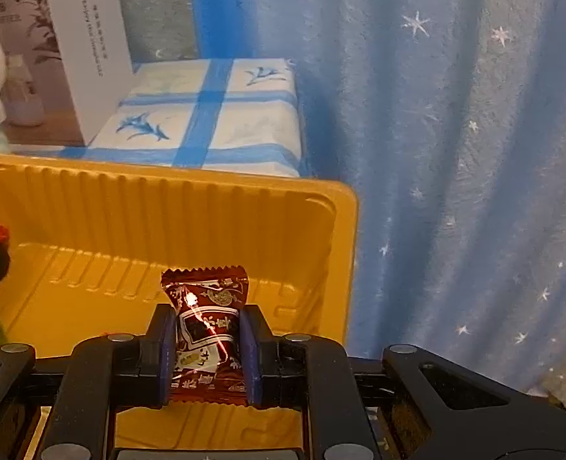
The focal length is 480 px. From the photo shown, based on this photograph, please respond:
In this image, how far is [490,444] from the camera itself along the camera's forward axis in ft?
0.20

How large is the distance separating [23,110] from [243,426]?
36.2 cm

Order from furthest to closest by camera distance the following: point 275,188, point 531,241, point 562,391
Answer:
point 562,391, point 531,241, point 275,188

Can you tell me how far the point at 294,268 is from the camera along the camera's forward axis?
30.4 centimetres

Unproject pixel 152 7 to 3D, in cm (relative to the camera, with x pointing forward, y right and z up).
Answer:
(54.0, -15.5, 27.6)

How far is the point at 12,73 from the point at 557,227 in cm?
72.1

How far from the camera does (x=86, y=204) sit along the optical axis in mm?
310

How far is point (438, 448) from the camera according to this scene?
62mm

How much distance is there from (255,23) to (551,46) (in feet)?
1.17

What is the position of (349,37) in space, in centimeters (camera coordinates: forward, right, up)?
(51.4, 8.0, 21.4)

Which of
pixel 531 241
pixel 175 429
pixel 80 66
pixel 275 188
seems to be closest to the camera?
pixel 175 429

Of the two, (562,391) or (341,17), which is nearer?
(341,17)

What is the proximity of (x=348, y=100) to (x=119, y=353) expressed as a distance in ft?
1.71

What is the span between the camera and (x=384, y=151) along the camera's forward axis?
0.62m

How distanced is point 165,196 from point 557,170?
53.0 centimetres

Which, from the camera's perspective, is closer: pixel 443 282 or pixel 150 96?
pixel 150 96

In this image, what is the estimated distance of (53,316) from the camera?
29.3 centimetres

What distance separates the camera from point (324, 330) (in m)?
0.21

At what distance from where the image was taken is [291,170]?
16.15 inches

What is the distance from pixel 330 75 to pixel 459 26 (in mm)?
171

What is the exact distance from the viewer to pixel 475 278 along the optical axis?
719 millimetres

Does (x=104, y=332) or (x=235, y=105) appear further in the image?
(x=235, y=105)

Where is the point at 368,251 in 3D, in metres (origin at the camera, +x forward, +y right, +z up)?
(0.751, 0.135, -0.034)
